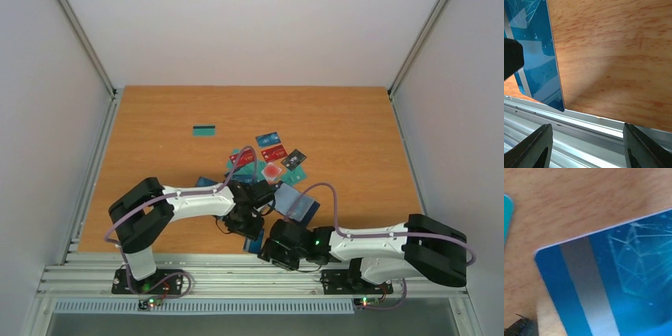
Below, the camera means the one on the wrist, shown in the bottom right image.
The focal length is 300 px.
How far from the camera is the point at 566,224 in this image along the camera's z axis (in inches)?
3.20

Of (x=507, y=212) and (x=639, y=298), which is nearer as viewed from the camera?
(x=507, y=212)

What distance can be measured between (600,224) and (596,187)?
11 millimetres

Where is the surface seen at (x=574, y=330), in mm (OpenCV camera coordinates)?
(-4, 26, 101)

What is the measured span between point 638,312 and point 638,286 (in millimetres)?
11

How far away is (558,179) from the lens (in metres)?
0.075

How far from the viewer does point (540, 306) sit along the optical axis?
9.4cm

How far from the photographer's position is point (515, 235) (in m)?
0.081

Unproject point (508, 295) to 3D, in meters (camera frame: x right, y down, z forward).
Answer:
(-0.024, 0.013, 0.091)

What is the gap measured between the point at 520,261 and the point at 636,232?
3.4cm

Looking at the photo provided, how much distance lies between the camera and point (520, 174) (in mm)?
73

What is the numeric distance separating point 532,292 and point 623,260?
0.029m

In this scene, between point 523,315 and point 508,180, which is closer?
point 508,180

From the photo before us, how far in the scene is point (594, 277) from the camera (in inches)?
3.59

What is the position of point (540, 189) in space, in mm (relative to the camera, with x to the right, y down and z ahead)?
(-12, -16, 75)

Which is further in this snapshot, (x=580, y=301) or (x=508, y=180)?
(x=580, y=301)

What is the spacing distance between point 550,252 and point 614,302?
1.10 inches

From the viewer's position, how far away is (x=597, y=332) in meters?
0.103

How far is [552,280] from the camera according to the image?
90 millimetres

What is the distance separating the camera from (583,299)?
0.311 feet
